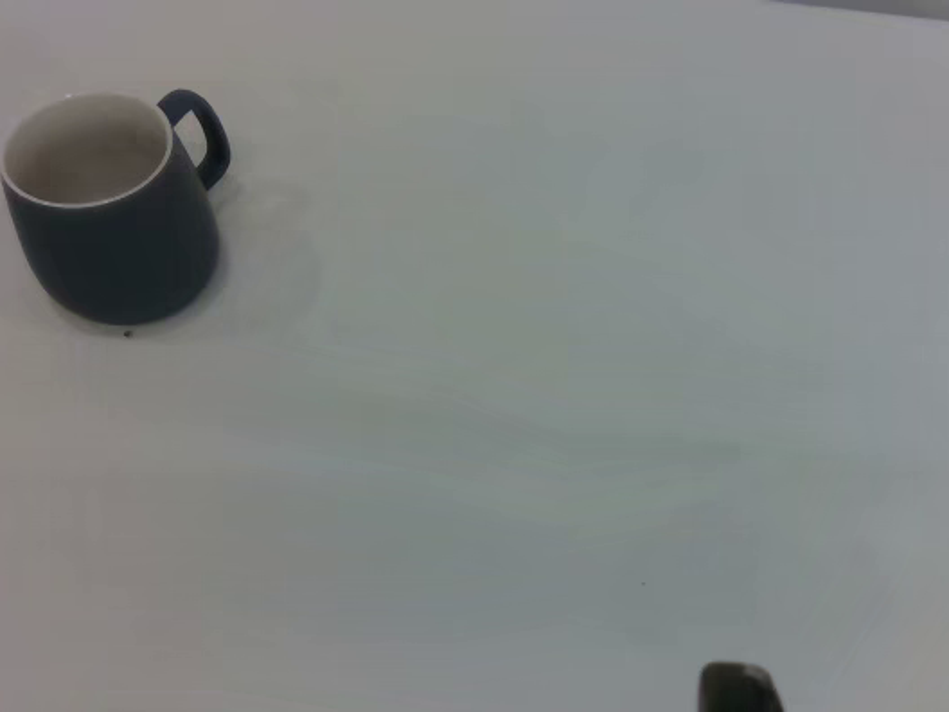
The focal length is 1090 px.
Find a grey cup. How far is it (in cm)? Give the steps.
Pixel: (108, 227)
Edges: (112, 95), (122, 326)
Size in pixels = √((122 − 112)² + (326 − 95)²) = 231 px
Actual size ≈ 11.6 cm
Distance = focal length × actual size ÷ size in pixels = 1090 × 11.6 ÷ 231 = 54.7 cm
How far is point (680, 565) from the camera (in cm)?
52.5
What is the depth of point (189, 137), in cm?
65.0
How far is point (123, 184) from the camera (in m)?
0.560
